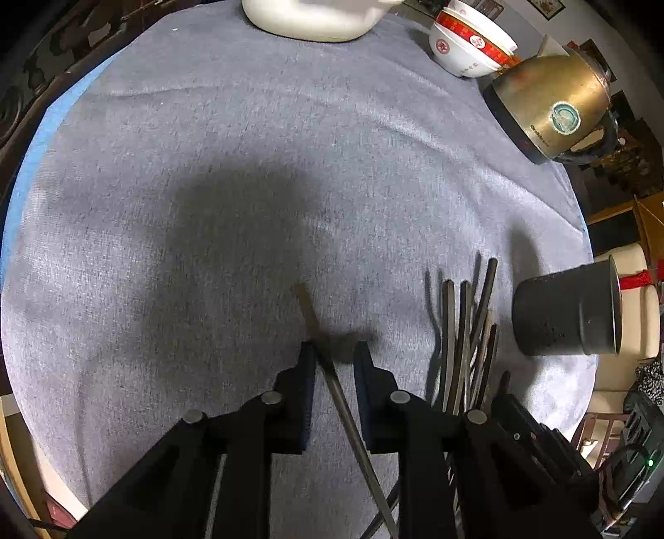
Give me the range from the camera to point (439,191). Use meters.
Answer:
It's roughly 0.170 meters from the lens.
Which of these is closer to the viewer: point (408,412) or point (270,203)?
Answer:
That would be point (408,412).
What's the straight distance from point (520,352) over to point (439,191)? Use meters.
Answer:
It comes to 0.156 meters.
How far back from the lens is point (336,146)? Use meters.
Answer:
0.148 meters, roughly.
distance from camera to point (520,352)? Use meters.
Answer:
Point (520,352) sits about 0.175 meters away.
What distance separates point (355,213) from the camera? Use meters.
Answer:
Looks like 0.144 meters.
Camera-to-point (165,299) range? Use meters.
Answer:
It's 0.105 meters away.
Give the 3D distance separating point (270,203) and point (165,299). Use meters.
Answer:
It's about 0.074 meters.
